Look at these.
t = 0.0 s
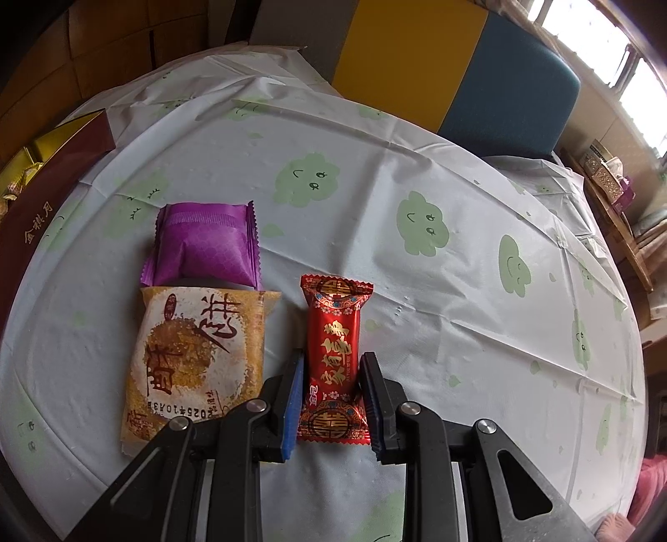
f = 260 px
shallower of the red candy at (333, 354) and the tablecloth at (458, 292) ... the red candy
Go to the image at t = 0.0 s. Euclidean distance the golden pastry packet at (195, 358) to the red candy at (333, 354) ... 5.7 cm
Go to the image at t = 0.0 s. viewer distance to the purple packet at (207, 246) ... 10.8 cm
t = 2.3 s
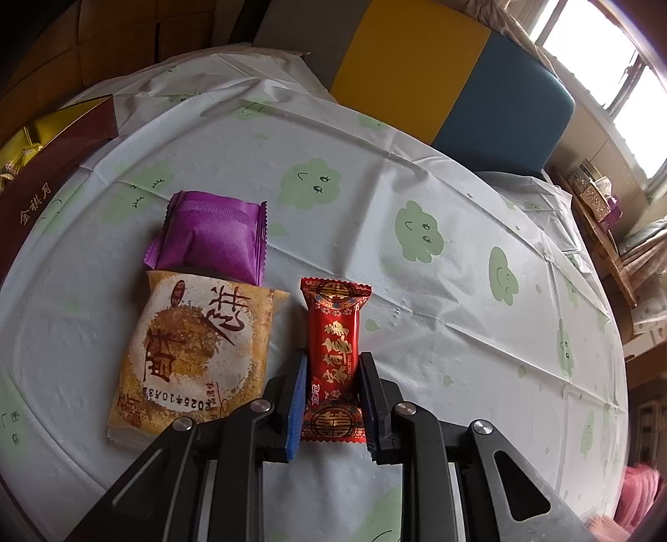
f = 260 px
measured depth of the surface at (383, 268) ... 16.0 cm
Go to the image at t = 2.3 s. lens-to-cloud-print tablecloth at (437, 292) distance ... 16.4 cm
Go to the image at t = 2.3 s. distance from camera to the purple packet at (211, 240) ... 10.7 cm
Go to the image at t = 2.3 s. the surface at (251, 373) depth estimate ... 9.0 cm
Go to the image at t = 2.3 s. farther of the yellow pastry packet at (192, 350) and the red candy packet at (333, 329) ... the red candy packet
